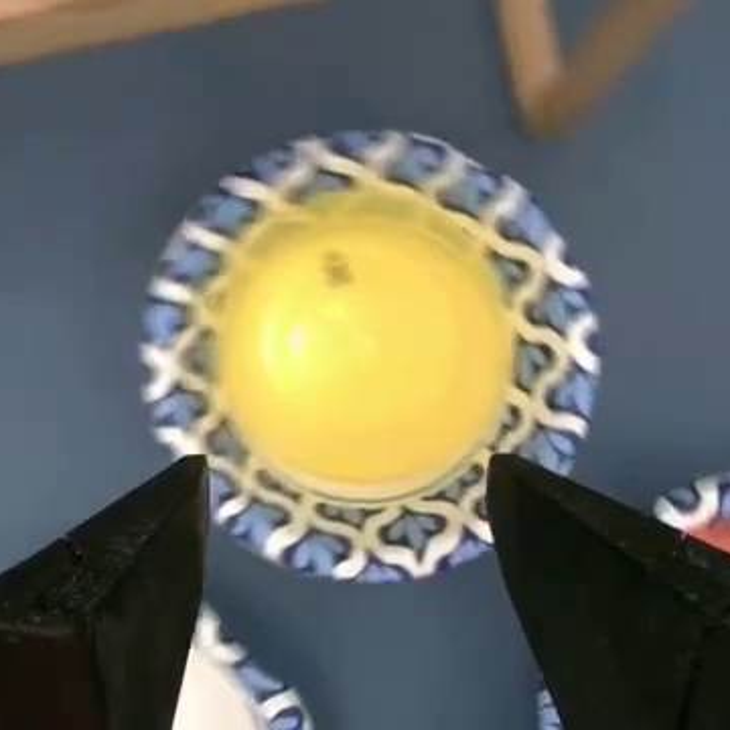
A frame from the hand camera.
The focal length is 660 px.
I need to center on the dish at column 177, row 323. Shift left or right? Reply in plain English. Easy: left.
The yellow bowl at column 359, row 339: left or right of the hand? Reply in plain English. Easy: right.
please estimate depth for the yellow bowl at column 359, row 339
(Unit: centimetres) Reply in plain English. Estimated at 31.4 cm.
Is the dish at column 177, row 323 still farther away than 8 cm along the line the tool tip is pointing? yes
